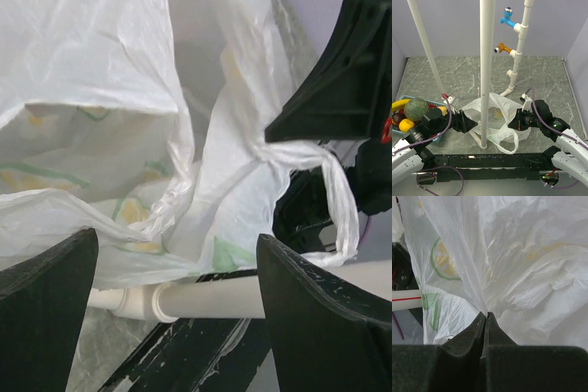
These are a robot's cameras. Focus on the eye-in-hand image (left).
Along the tool's pointing axis, how far past the tip is the white pipe at <230, 296>?
Answer:
That'd be 1.7 cm.
Test item: indicate whether the white pipe at <230, 296> is located left or right of the gripper.
Answer:
Right, I think.
